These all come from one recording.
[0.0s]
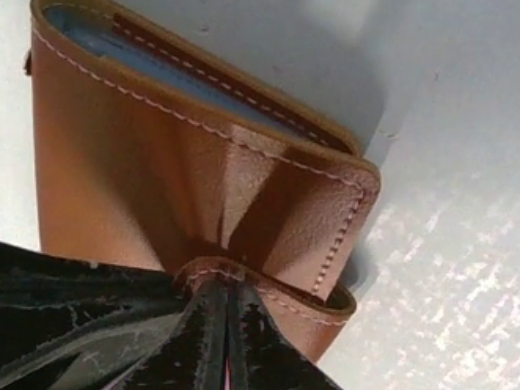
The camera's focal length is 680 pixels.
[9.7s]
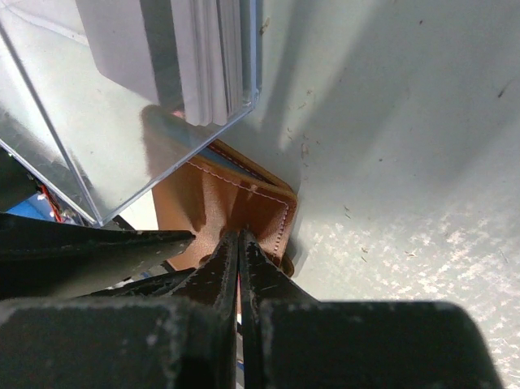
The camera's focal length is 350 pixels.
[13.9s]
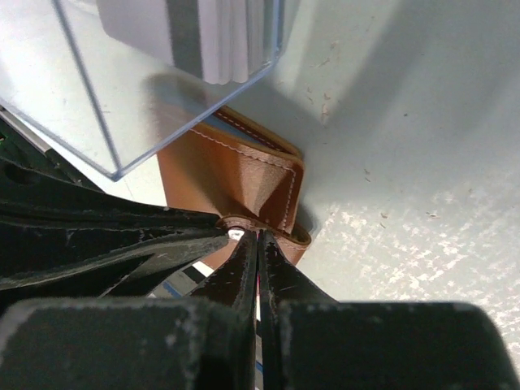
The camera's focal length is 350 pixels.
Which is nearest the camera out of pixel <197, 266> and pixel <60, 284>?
pixel <60, 284>
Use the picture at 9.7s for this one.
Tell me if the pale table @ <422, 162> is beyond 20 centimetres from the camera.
no
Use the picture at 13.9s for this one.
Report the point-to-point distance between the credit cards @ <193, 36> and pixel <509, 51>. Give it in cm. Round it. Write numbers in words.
eight centimetres
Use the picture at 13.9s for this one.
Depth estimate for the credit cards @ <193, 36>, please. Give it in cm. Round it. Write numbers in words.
ten centimetres
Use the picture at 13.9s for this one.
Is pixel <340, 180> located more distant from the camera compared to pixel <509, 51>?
yes
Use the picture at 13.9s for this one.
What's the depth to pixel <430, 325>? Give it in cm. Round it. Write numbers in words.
three centimetres
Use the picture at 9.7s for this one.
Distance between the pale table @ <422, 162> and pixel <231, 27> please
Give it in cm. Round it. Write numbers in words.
six centimetres
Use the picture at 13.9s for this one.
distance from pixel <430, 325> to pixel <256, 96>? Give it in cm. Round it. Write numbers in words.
eleven centimetres
